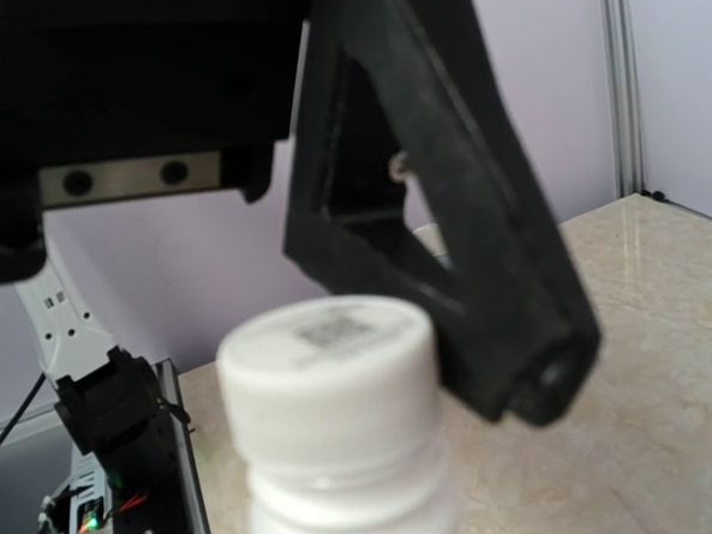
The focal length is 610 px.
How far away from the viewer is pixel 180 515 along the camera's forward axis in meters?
0.494

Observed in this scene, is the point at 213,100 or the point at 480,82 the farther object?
the point at 213,100

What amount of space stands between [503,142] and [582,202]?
3.028 ft

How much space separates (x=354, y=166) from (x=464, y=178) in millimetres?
41

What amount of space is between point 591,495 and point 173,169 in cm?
42.2

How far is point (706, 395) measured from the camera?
486mm

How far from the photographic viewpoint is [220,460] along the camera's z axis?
0.567 m

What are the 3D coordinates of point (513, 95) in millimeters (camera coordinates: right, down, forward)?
(217, -238, 818)

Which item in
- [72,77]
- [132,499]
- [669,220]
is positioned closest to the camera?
[72,77]

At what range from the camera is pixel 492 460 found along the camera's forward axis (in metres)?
0.490

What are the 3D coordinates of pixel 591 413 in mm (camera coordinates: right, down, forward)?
(206, 128, 508)

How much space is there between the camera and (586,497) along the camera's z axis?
0.429m

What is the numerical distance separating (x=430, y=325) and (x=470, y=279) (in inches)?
0.48

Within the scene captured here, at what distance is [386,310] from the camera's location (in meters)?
0.079

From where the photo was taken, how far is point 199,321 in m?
0.756

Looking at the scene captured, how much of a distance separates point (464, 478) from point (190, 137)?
0.432 metres

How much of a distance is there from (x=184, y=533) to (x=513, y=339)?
19.39 inches

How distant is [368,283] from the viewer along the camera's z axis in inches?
3.76

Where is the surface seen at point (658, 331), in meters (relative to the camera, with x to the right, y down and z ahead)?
(0.306, 0.065, 0.580)

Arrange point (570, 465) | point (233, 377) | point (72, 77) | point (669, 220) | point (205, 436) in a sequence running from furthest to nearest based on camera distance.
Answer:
point (669, 220) > point (205, 436) > point (570, 465) > point (72, 77) > point (233, 377)

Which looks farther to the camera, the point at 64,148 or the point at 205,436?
the point at 205,436

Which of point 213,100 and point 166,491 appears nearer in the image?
point 213,100

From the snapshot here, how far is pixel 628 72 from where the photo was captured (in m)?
0.847
